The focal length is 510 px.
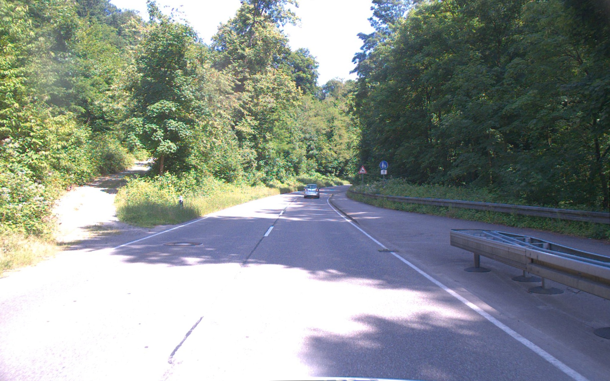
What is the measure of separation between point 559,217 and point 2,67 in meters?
17.7

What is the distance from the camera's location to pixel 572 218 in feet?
54.0

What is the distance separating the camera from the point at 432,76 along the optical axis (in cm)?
3542

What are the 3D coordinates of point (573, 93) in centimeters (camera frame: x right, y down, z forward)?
(824, -280, 1602)

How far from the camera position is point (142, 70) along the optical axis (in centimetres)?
3042

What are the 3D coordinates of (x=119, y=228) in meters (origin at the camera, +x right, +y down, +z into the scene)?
(-6.67, 1.36, 17.94)

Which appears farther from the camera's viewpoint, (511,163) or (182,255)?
(511,163)

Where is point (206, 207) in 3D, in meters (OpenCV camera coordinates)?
(-5.45, 1.00, 27.10)

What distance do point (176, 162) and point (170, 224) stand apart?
30.6 feet

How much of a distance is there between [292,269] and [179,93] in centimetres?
2013

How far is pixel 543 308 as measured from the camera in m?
6.67

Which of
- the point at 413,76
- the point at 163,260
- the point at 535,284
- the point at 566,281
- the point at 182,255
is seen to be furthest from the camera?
the point at 413,76

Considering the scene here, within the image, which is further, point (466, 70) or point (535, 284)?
point (466, 70)

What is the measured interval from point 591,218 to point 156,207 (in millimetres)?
16308

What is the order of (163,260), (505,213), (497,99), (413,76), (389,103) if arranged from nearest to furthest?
(163,260) → (505,213) → (497,99) → (413,76) → (389,103)

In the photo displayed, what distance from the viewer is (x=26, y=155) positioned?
1657cm

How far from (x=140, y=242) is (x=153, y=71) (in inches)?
642

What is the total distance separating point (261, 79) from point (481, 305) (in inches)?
2362

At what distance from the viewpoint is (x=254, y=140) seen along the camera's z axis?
226ft

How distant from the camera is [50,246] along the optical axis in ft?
42.0

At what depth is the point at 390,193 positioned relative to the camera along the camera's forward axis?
32.8 m

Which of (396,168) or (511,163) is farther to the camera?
(396,168)

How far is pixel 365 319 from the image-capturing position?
20.1 feet
